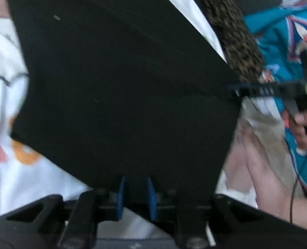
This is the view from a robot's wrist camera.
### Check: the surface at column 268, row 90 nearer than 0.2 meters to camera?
Nope.

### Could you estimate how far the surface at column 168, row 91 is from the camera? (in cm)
26.0 centimeters.

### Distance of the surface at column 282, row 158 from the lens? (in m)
0.424 meters.

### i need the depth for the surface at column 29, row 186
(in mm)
130 millimeters.

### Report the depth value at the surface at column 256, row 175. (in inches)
12.9 inches.

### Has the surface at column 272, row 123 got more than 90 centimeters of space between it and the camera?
Nope.

